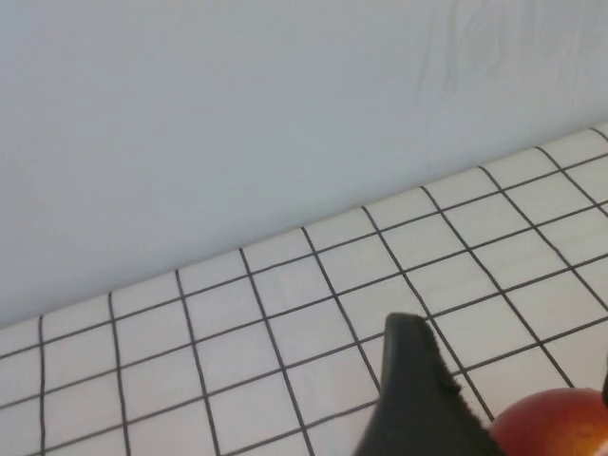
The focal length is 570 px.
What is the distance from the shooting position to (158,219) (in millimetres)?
387

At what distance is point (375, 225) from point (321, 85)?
11.5 cm

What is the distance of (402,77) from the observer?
0.371m

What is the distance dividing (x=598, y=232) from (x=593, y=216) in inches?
0.58

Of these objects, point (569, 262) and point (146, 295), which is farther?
point (146, 295)

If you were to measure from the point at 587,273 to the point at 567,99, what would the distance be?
152mm

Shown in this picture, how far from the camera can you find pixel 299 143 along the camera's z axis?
14.98 inches

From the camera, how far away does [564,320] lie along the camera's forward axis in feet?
1.090

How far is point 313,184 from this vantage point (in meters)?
0.410

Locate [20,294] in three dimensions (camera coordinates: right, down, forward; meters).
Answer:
(-0.193, 0.041, 0.398)

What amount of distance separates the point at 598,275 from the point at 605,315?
30mm

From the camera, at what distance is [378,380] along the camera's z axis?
0.087 m

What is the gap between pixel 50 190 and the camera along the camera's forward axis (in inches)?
13.56

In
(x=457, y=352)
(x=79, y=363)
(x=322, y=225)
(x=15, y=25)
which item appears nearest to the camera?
(x=15, y=25)

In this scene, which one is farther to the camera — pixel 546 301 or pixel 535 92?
pixel 535 92

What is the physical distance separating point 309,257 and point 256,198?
56 mm

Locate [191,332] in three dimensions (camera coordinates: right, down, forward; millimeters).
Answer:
(-72, 64, 380)

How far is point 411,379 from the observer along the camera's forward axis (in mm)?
87

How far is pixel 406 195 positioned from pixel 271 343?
0.512ft

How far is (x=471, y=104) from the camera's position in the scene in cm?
40.6

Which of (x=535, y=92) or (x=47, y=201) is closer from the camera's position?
(x=47, y=201)

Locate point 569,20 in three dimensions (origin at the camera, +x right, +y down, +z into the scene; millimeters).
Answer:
(182, -146, 390)

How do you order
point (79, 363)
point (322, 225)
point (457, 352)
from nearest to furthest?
point (457, 352) → point (79, 363) → point (322, 225)
